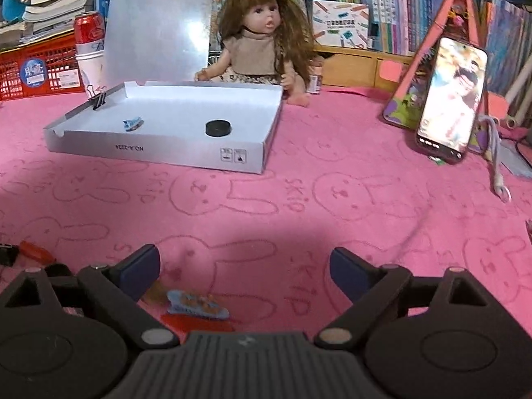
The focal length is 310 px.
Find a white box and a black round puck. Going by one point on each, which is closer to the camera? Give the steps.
White box: at (174, 113), depth ≈ 45.6 cm
Black round puck: at (215, 128), depth ≈ 39.3 cm
Depths: 39.3 < 45.6
Answer: black round puck
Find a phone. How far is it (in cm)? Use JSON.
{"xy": [456, 84], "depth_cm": 32.4}
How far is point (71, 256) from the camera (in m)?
0.209
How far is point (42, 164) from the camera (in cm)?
33.0
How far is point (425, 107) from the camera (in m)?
0.350
